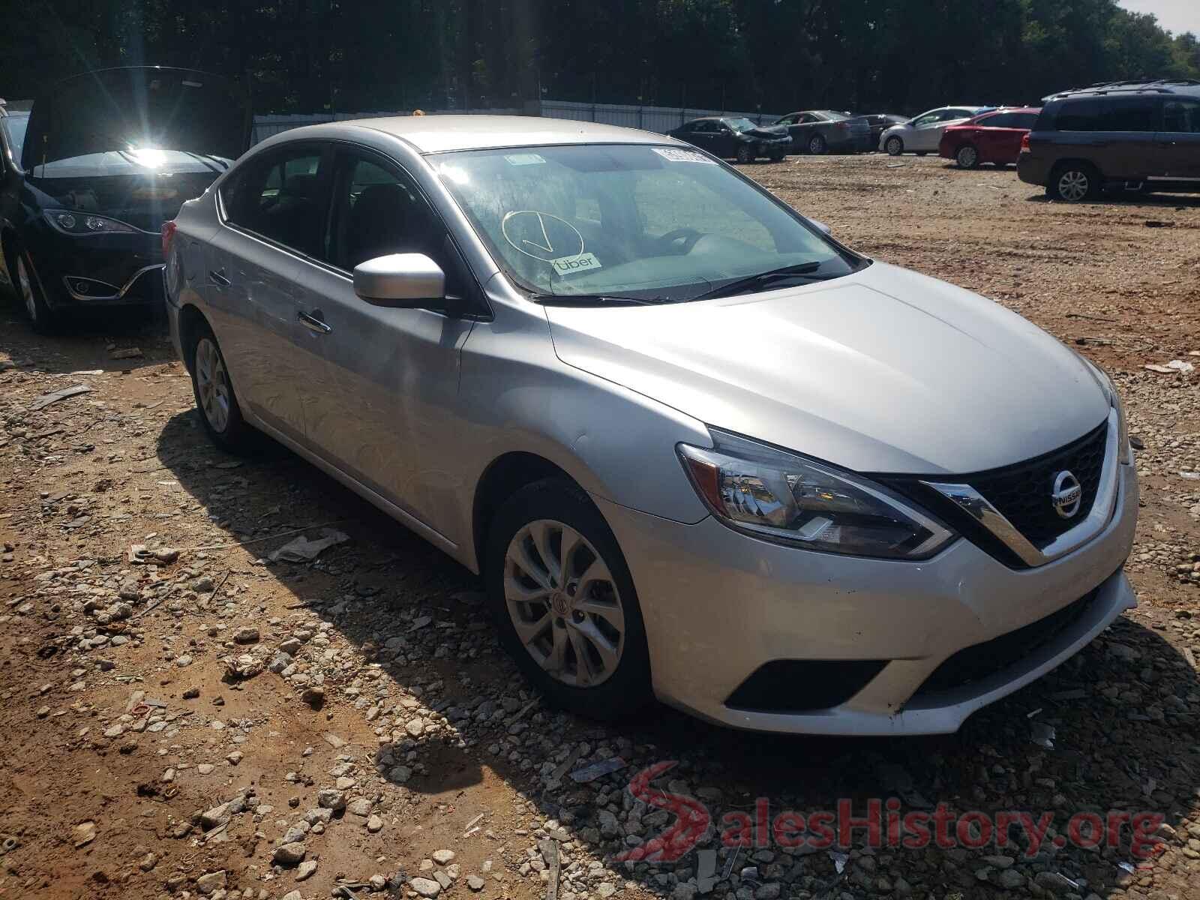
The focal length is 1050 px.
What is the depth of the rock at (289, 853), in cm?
265.0
